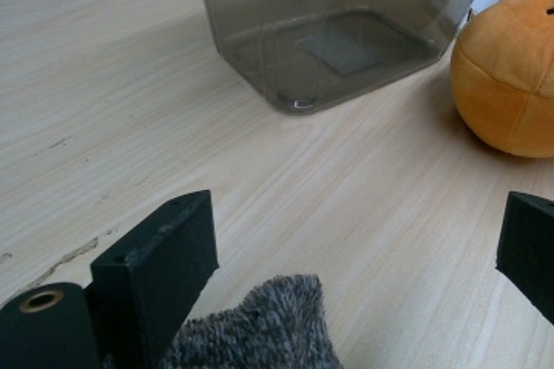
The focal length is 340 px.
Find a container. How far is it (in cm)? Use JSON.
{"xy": [317, 50], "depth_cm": 21.1}
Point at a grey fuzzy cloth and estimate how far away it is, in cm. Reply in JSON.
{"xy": [266, 334], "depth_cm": 12.5}
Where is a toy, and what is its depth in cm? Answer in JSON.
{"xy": [553, 56], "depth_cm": 17.4}
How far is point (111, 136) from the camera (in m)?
0.219
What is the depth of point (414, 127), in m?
0.255
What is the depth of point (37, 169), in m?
0.196
